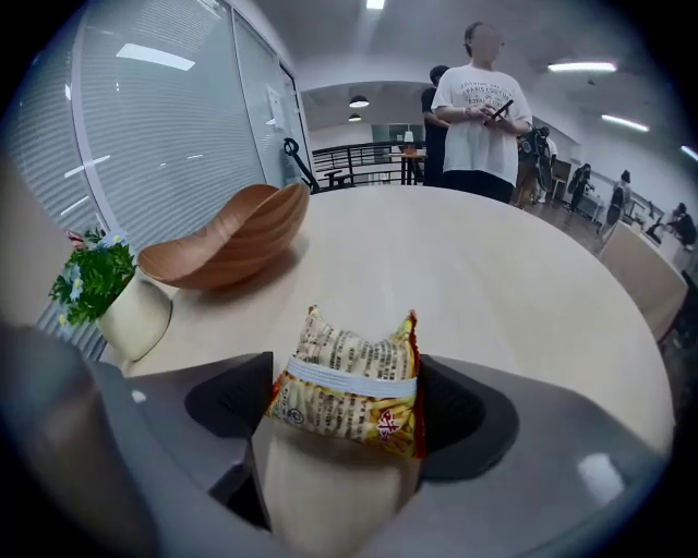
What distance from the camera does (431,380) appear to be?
0.201 ft

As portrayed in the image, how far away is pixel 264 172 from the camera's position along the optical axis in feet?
3.525

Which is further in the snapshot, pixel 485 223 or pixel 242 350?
pixel 485 223

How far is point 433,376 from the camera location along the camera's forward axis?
6.0 cm

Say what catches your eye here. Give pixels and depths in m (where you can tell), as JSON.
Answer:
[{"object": "brown wooden bowl", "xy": [217, 245]}, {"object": "yellow snack packet", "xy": [349, 377], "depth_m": 0.058}]

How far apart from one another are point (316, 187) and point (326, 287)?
5.622ft

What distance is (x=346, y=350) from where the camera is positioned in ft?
0.216

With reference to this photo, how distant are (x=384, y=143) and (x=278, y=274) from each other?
364.4cm

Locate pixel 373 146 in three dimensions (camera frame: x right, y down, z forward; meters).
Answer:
(0.512, -2.539, 2.708)

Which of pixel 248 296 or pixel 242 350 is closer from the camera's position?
pixel 242 350

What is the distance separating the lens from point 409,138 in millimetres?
2141

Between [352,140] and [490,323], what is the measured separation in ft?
13.697

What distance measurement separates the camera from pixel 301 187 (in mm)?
152

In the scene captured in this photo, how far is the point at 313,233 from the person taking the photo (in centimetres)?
28.3

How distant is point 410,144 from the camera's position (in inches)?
87.09

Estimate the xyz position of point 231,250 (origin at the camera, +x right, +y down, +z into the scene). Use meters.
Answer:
(-0.097, -0.022, 0.122)

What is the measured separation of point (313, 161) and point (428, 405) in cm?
338.2

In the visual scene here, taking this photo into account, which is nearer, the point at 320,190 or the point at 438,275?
the point at 438,275
